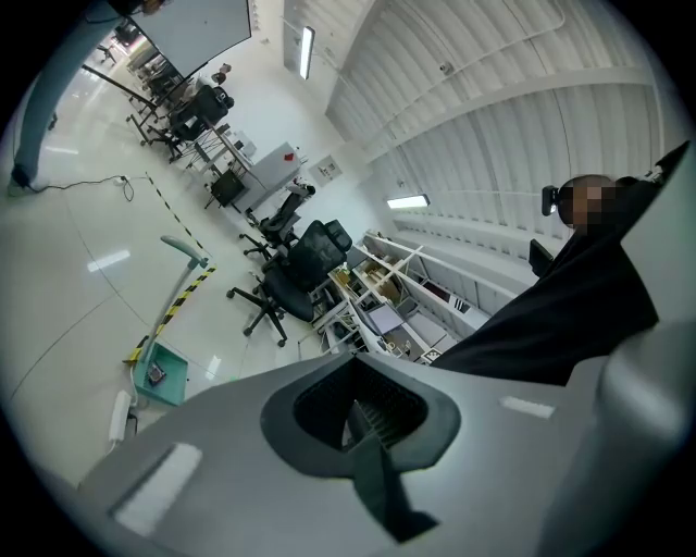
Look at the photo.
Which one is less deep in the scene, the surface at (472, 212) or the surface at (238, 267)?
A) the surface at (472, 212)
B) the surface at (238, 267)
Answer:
B
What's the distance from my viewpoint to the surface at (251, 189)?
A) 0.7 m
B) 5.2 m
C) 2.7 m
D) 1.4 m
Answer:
C
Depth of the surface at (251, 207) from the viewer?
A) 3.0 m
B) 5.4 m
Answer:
A
